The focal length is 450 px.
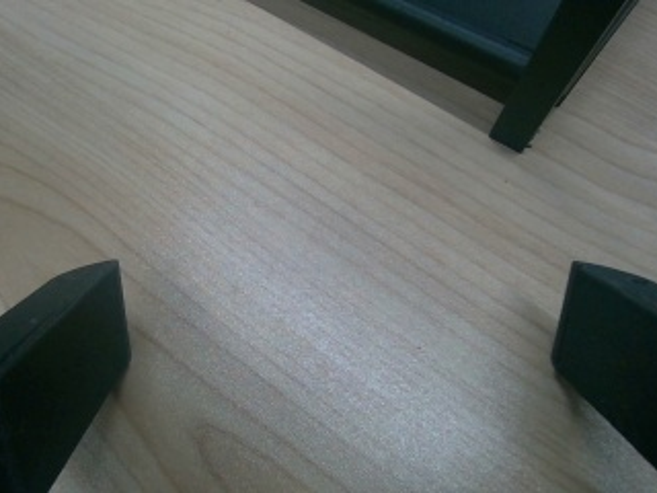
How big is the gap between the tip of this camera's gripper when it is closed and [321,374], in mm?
32

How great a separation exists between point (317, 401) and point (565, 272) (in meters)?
0.089

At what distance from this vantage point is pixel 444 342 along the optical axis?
132 millimetres

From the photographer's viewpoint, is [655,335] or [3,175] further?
[3,175]

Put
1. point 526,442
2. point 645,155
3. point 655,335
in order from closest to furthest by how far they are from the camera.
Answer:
point 655,335 < point 526,442 < point 645,155

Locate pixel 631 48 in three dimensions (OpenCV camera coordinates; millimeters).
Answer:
(127, -84, 196)

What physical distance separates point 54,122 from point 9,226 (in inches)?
1.74

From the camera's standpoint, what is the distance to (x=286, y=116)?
167 mm

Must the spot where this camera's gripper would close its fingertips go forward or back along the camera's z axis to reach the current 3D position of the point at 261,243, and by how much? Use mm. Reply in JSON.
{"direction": "forward", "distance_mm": 29}

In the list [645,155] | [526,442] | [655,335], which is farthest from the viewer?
[645,155]

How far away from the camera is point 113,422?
109 mm

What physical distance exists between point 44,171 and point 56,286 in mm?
95

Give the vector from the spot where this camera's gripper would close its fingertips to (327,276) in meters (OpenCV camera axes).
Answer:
(-0.002, 0.003, 0.026)

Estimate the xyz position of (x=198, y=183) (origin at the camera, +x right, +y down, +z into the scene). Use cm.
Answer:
(-4.5, -2.1, 15.0)

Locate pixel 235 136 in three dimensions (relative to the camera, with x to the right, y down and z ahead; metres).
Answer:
(-0.034, -0.040, 0.161)

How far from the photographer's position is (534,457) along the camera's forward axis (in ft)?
0.392

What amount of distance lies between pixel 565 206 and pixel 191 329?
12.9 centimetres

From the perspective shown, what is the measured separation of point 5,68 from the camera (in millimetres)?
168

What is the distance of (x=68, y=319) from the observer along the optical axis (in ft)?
0.222

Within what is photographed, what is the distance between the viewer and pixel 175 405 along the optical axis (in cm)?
11.8

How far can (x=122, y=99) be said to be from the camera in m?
0.164

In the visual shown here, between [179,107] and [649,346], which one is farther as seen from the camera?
[179,107]

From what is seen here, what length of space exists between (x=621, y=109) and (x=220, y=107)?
0.154 m

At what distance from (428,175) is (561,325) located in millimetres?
75

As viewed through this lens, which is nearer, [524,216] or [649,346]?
[649,346]

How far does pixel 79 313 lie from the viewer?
0.071 m

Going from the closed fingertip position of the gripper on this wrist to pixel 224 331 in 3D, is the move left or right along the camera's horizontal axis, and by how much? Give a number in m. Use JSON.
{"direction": "left", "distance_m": 0.032}
